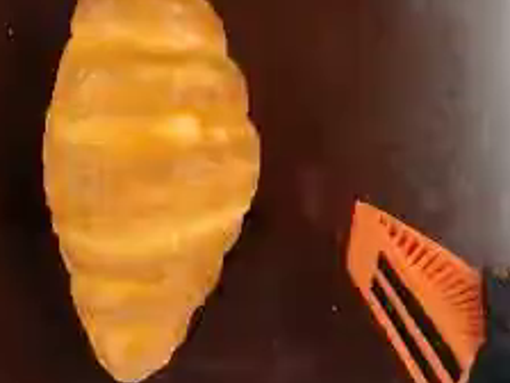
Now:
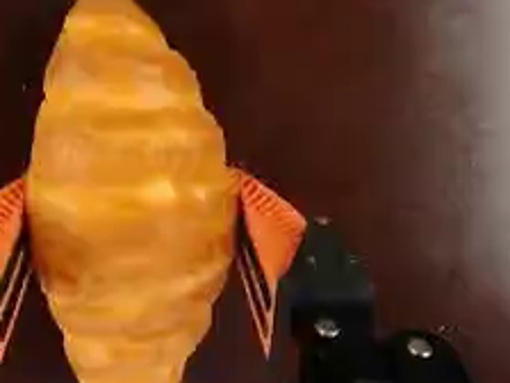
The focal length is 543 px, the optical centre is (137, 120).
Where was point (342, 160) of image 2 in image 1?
[330, 104]
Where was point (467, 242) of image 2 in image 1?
[458, 187]
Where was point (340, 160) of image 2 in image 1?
[328, 104]
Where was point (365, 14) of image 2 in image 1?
out of view
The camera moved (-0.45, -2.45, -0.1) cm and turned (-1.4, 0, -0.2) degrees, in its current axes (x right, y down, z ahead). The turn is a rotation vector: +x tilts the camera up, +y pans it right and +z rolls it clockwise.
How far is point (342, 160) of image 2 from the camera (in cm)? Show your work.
In image 1: (330, 104)
Lens distortion: small
Without the rotation = (330, 104) rotated by (1.4, 0, 0.2) degrees = (330, 91)
Disparity in y = 91 - 160 = -69 px
Pixels from centre = 91 - 120 = -29 px
Depth = (focal length * move down - pixels from centre * move ahead) / disparity = (543 * (-2.45) - (-29) * (-0.1)) / (-69) = (-1330.35 - 2.9) / (-69) = -1333.25 / (-69) = 19.3 cm
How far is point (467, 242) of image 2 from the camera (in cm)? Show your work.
In image 1: (458, 187)
Lens distortion: small
Without the rotation = (458, 187) rotated by (1.4, 0, 0.2) degrees = (457, 175)
Disparity in y = 175 - 242 = -67 px
Pixels from centre = 175 - 120 = 55 px
Depth = (focal length * move down - pixels from centre * move ahead) / disparity = (543 * (-2.45) - 55 * (-0.1)) / (-67) = (-1330.35 - (-5.5)) / (-67) = -1324.85 / (-67) = 19.8 cm
